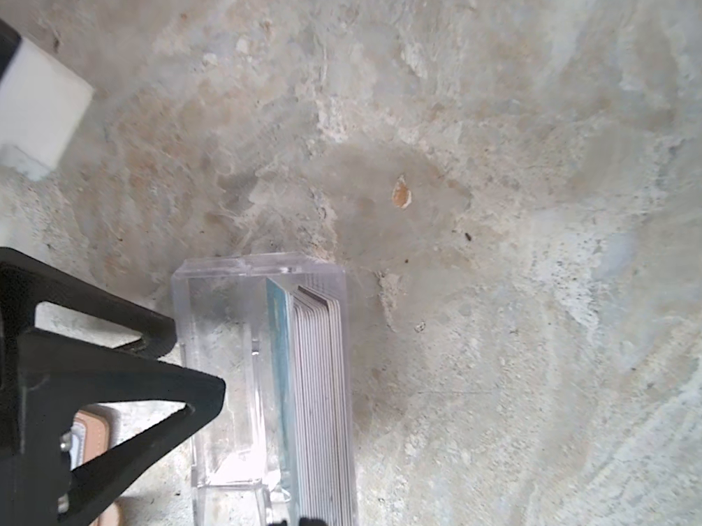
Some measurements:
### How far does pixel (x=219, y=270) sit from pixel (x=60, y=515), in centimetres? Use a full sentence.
From pixel (x=60, y=515) to pixel (x=219, y=270) it is 11.1cm.

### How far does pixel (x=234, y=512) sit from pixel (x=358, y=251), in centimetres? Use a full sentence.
From pixel (x=358, y=251) to pixel (x=234, y=512) it is 13.6cm.

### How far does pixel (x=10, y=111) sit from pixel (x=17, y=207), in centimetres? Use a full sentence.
From pixel (x=17, y=207) to pixel (x=10, y=111) it is 14.6cm.

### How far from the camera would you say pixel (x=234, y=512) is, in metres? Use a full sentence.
Along the camera's viewing axis, pixel (x=234, y=512) is 0.228m out.

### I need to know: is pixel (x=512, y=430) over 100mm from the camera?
yes

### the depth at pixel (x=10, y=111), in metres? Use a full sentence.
From where the picture was taken, pixel (x=10, y=111) is about 0.111m away.

